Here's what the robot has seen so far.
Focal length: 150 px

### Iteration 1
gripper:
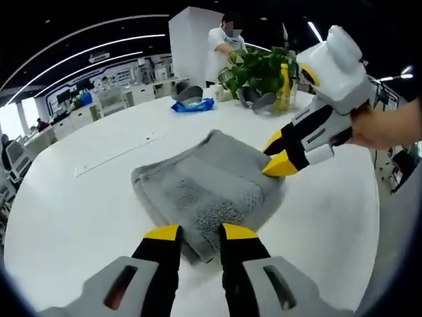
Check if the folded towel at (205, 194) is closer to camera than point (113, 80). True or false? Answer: True.

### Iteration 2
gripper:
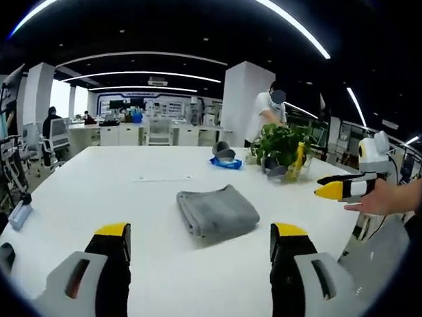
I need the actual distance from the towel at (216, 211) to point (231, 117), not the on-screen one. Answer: Going straight from the towel at (216, 211) to point (231, 117) covers 359.0 centimetres.
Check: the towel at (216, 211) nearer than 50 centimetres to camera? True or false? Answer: True.

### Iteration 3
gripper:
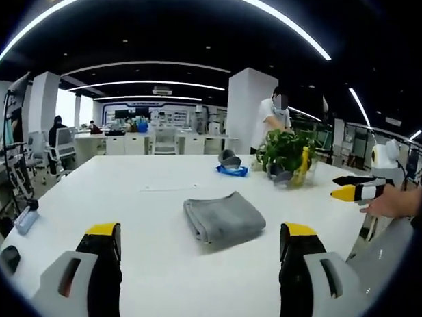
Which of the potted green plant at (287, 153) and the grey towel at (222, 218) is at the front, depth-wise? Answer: Between the potted green plant at (287, 153) and the grey towel at (222, 218), the one closer to the camera is the grey towel.
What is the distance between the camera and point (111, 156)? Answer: The range from the camera to point (111, 156) is 94.2 centimetres.
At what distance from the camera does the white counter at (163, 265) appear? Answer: The distance from the camera to the white counter at (163, 265) is 21.2 centimetres.
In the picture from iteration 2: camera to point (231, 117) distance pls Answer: From where the picture was taken, point (231, 117) is about 367.8 centimetres away.
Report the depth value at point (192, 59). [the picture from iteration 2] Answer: Point (192, 59) has a depth from the camera of 362.3 centimetres.
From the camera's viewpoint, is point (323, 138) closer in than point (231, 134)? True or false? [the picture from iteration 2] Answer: True.
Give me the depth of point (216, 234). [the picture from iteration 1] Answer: From where the picture was taken, point (216, 234) is about 11.3 centimetres away.
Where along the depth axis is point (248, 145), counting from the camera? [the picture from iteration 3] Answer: As far as I can tell, point (248, 145) is 337.6 centimetres from the camera.
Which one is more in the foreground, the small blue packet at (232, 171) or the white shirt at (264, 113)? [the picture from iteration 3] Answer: Depth-wise, of the small blue packet at (232, 171) and the white shirt at (264, 113), the nearer is the small blue packet.
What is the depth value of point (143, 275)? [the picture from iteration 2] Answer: The image puts point (143, 275) at a depth of 17.0 centimetres.
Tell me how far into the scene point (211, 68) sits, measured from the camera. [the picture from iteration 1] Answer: Point (211, 68) lies at roughly 130.3 centimetres from the camera.
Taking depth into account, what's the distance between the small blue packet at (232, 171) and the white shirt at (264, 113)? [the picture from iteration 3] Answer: The 3D distance between the small blue packet at (232, 171) and the white shirt at (264, 113) comes to 112.4 centimetres.
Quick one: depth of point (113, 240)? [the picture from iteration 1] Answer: The camera sees point (113, 240) at a depth of 14.1 centimetres.
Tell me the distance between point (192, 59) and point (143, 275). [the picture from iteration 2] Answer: The 3D distance between point (192, 59) and point (143, 275) comes to 473.2 centimetres.
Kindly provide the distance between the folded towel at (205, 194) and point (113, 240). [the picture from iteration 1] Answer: The 3D distance between the folded towel at (205, 194) and point (113, 240) comes to 14.6 centimetres.
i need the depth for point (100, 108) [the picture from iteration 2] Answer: Measured from the camera, point (100, 108) is 492.0 centimetres away.
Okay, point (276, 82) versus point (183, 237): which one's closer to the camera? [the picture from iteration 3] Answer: Between point (276, 82) and point (183, 237), the one that comes first in depth is point (183, 237).
